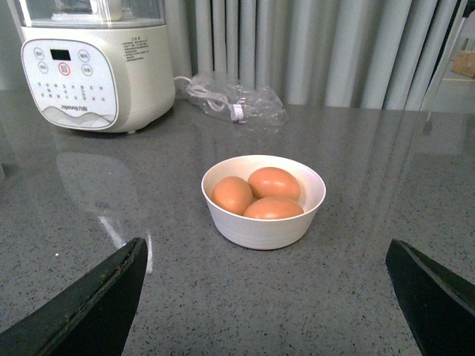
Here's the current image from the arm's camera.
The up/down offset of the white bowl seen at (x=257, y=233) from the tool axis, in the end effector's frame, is 4 inches down.
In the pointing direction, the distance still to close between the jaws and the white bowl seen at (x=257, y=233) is 5 inches.
